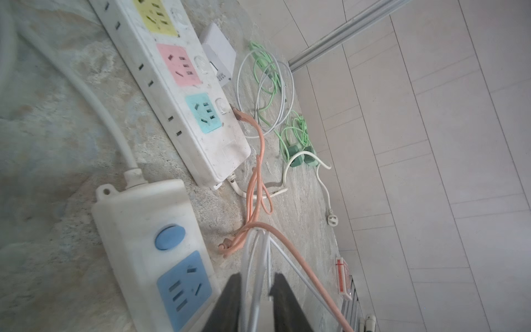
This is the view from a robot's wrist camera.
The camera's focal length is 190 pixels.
- Does the white adapter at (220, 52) miss out on being the less distant of it and the white power strip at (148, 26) from the lens?
(A) no
(B) yes
- (B) yes
- If the white power strip were slid straight up to the top edge of the photo, would it still be in the left half?
(A) no
(B) yes
- (B) yes
- Which answer, left or right, is the mistaken side of the gripper where the white adapter sits in the camera view?
(A) right
(B) left
- (A) right
- Which vertical rule-of-thirds line is the white power strip farther from: right or left?
(A) left
(B) right
- (B) right
